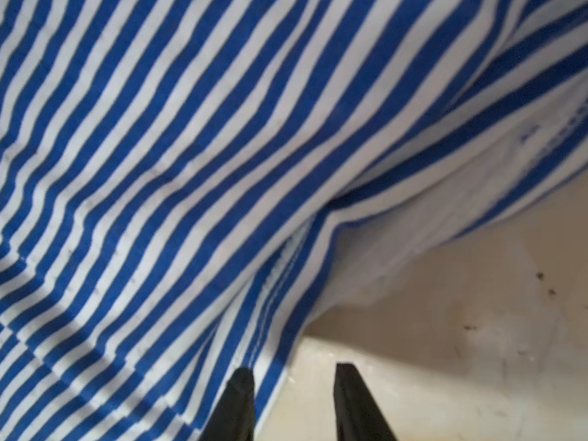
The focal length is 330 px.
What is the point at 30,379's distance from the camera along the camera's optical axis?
0.146 meters

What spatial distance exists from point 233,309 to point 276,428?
0.047m

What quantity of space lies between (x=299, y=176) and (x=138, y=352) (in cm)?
9.0

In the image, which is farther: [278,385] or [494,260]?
[278,385]

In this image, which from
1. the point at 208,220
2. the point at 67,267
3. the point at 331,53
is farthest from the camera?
the point at 67,267

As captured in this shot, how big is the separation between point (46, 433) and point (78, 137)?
12.6cm

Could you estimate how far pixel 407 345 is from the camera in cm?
10.4

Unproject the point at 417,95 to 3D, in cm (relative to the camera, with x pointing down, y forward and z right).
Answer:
(-2.9, 8.2, 3.1)

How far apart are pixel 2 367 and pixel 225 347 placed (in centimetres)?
11.1

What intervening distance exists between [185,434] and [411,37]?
0.148 m

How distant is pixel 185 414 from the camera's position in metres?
0.130

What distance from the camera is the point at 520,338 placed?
0.311 feet

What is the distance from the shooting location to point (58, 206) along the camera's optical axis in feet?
0.393

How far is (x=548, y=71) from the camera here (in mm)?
77

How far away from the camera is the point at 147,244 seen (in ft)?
0.373

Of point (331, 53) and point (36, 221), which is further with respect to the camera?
point (36, 221)

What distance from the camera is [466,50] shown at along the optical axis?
77 mm

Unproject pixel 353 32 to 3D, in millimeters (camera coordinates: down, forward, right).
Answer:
(-45, 82, 15)

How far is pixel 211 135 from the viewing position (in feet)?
0.326

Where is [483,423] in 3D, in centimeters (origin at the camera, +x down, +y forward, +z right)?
(5.8, 10.4, 5.8)

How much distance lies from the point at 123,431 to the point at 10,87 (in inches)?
5.11

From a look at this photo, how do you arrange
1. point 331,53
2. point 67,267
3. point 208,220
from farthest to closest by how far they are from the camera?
point 67,267 → point 208,220 → point 331,53
